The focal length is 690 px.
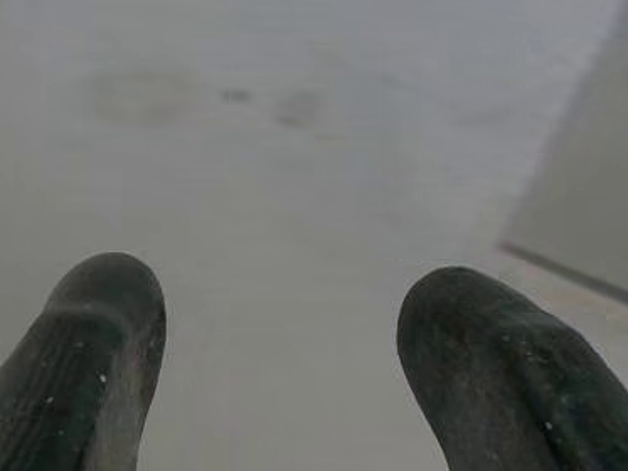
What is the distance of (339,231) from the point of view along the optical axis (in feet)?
1.468

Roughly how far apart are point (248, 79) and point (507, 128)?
159 mm

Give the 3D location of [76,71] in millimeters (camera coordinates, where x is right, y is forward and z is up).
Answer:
(-162, 451, 112)

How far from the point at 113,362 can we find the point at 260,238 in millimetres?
392

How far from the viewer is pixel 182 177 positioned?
0.458 meters

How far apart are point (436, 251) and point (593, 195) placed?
0.094 meters

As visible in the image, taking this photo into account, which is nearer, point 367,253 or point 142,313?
point 142,313

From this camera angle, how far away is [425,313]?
0.098 metres

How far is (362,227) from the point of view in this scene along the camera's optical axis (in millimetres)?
444

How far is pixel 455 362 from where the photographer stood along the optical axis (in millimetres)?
88

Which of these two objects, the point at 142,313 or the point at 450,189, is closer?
the point at 142,313

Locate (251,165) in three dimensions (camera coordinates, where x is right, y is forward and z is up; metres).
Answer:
(-0.041, 0.446, 0.045)

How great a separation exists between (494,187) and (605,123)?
68 mm

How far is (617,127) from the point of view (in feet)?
1.297

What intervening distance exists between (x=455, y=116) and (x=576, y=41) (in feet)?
0.244

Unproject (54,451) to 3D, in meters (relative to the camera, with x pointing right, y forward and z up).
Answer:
(-0.023, 0.057, -0.019)

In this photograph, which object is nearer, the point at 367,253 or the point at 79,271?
the point at 79,271

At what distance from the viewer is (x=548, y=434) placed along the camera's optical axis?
6.7 centimetres

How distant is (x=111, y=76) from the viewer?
1.465ft

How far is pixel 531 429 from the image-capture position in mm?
69

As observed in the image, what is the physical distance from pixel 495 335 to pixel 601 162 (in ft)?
1.166
